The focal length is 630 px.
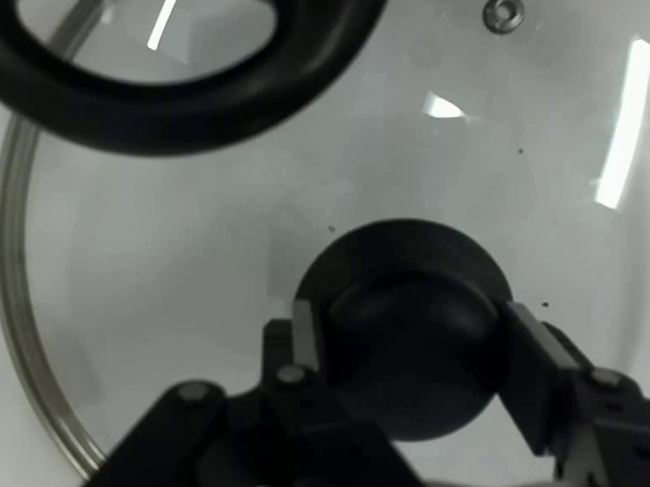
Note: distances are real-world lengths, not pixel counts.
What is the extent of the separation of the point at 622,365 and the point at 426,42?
0.134 metres

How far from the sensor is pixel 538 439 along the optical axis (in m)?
0.141

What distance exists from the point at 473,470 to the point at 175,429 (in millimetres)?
172

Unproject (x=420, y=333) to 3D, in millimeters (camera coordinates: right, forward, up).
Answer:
(22, 146, -21)

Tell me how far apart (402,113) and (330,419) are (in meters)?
0.127

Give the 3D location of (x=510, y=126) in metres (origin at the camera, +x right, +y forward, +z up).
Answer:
(0.060, 0.212, 0.038)

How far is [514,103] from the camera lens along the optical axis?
0.690 ft

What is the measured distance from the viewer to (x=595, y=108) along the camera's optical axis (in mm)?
212

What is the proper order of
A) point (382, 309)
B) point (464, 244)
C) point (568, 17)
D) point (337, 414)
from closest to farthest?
point (337, 414) < point (382, 309) < point (464, 244) < point (568, 17)

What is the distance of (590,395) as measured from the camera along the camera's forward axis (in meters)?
0.124

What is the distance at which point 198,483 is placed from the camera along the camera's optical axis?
10.5 cm

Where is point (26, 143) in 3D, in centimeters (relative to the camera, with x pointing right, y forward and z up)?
(-9.6, 20.1, 3.2)

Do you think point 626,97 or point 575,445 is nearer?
point 575,445

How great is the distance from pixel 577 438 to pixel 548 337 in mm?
34

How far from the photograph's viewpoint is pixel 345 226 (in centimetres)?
21.8

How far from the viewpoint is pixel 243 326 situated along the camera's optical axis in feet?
0.739

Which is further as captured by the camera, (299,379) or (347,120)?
(347,120)

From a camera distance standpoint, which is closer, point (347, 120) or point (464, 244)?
point (464, 244)

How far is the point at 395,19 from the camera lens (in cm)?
20.4

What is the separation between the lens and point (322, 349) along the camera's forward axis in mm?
141

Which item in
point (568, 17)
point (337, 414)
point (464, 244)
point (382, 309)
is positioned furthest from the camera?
point (568, 17)

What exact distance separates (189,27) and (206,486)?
0.154m

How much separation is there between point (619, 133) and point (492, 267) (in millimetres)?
81
